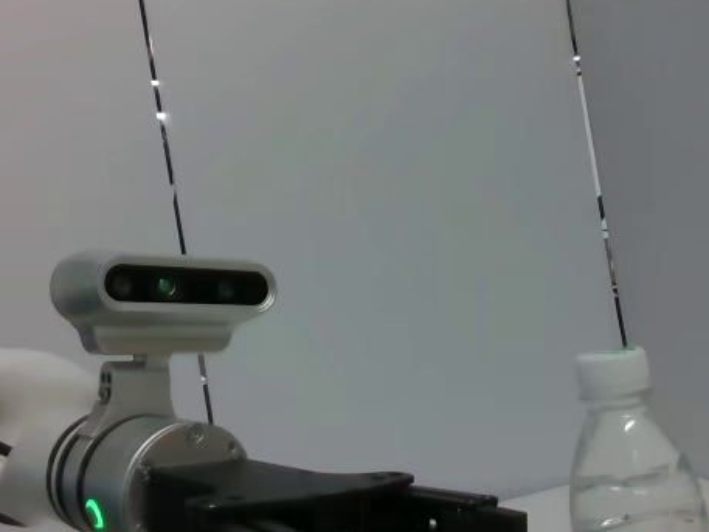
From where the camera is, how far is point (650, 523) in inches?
15.72

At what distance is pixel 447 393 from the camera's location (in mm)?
883

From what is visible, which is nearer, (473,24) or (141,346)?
(141,346)

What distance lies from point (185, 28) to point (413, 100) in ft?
0.708

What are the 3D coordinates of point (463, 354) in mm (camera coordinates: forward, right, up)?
(888, 103, -84)

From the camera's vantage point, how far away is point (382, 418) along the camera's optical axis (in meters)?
0.865

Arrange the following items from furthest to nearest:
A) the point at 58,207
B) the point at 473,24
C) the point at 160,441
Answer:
1. the point at 473,24
2. the point at 58,207
3. the point at 160,441

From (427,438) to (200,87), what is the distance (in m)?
0.379

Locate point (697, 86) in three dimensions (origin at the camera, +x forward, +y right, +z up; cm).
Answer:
(77.5, 28.7, 15.1)

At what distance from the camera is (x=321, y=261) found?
2.807 feet

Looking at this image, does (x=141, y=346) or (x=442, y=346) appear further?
(x=442, y=346)

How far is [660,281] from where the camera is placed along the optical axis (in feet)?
2.837

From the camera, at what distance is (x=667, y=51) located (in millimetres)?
803

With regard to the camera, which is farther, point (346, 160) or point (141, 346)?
point (346, 160)

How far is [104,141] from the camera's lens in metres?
0.808

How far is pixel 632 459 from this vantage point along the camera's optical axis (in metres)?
0.407

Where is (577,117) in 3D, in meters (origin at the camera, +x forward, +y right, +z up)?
(0.932, 0.224, 0.150)

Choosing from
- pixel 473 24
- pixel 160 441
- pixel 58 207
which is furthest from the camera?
pixel 473 24

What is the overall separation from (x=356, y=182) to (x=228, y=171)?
0.381 feet

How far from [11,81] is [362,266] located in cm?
33.3

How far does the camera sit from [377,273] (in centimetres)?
86.9

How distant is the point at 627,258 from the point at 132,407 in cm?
63.1

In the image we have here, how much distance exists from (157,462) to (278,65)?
56.0 cm
